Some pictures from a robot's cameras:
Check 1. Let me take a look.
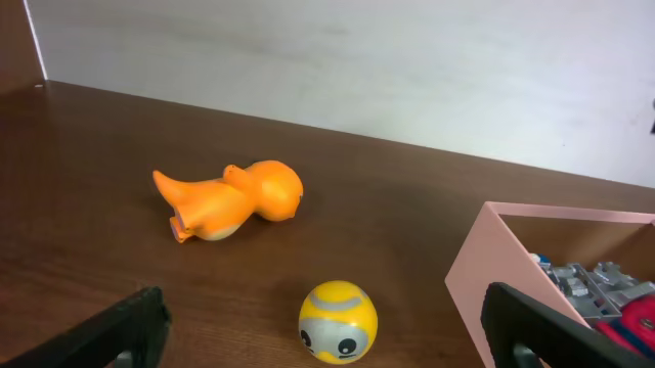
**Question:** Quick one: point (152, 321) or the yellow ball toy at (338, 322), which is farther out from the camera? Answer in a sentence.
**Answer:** Of the pair the yellow ball toy at (338, 322) and point (152, 321), the one farther out is the yellow ball toy at (338, 322).

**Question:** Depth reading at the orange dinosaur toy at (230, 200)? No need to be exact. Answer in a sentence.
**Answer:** The depth of the orange dinosaur toy at (230, 200) is 32 centimetres.

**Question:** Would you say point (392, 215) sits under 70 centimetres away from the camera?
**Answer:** Yes.

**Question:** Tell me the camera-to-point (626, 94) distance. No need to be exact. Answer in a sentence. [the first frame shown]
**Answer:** Point (626, 94) is at a depth of 55 centimetres.

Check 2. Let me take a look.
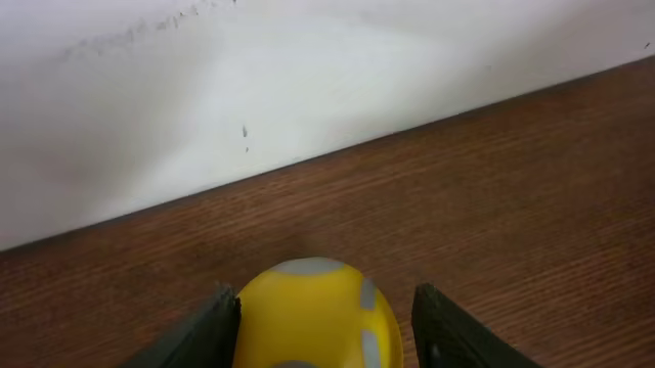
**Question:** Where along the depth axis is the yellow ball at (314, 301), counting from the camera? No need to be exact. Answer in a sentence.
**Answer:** Along the camera's viewing axis, the yellow ball at (314, 301) is 8 centimetres out.

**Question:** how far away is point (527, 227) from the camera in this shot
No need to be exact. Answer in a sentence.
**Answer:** The camera is separated from point (527, 227) by 15 centimetres.

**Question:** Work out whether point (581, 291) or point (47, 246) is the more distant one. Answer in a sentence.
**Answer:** Of point (581, 291) and point (47, 246), the one farther from the camera is point (47, 246).

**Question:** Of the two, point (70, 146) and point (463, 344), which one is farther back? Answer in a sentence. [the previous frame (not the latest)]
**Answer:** For point (70, 146) versus point (463, 344), the deeper object is point (70, 146).

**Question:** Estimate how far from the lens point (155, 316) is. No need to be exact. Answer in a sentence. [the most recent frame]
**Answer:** The camera sees point (155, 316) at a depth of 15 centimetres.

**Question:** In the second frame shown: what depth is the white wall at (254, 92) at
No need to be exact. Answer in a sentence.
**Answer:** Relative to the camera, the white wall at (254, 92) sits at a depth of 13 centimetres.

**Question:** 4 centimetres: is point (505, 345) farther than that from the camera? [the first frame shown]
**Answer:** Yes.

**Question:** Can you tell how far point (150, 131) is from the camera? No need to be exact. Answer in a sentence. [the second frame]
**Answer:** The estimated depth of point (150, 131) from the camera is 13 centimetres.

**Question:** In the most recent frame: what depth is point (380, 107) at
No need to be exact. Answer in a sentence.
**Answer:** The range from the camera to point (380, 107) is 16 centimetres.

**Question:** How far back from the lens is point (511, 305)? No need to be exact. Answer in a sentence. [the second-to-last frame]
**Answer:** The depth of point (511, 305) is 8 centimetres.

